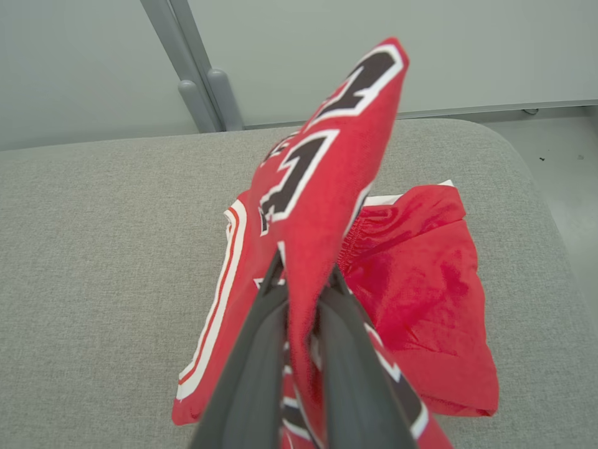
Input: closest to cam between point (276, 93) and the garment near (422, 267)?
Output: The garment near (422, 267).
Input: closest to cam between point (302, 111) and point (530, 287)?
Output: Point (530, 287).
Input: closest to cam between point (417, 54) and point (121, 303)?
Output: Point (121, 303).
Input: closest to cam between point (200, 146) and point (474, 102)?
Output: Point (200, 146).
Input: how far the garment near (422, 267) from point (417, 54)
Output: 512 mm.
